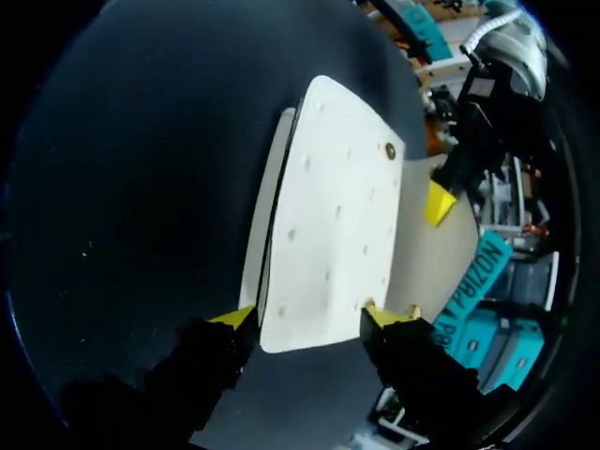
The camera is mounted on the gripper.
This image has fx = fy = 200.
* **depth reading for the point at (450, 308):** 24.5 in.
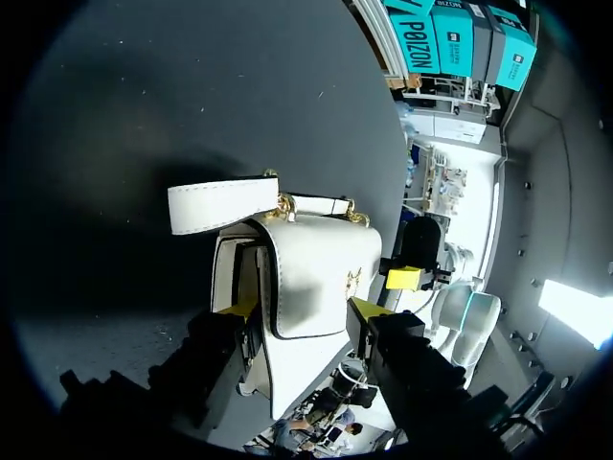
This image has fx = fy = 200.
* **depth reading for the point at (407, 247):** 12.0 in.
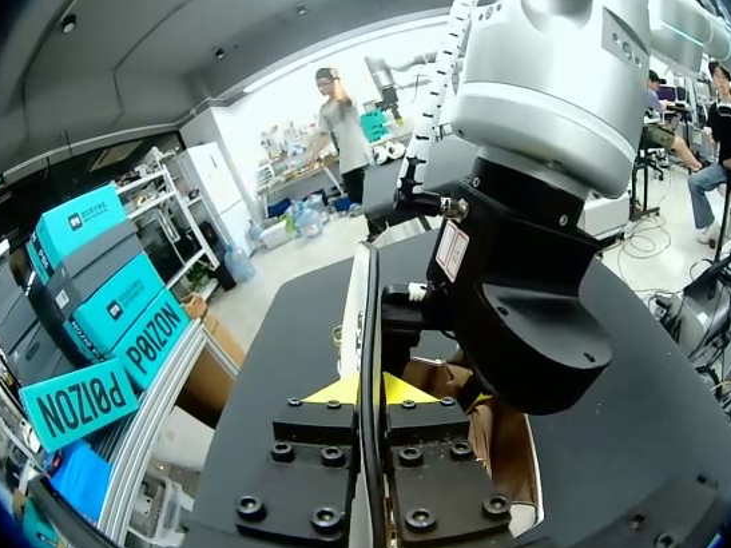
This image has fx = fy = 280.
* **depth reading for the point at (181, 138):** 143.5 in.
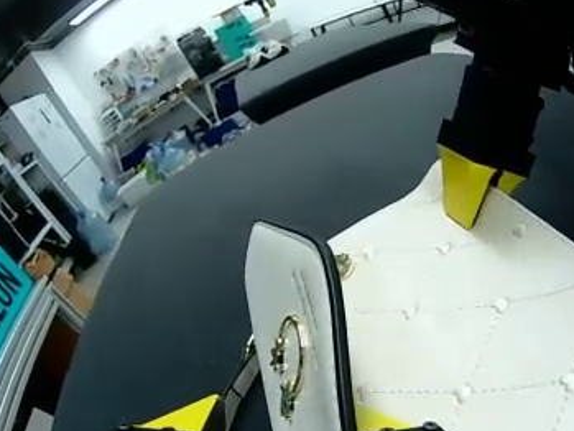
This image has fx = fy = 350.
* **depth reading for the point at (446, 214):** 7.0 in.
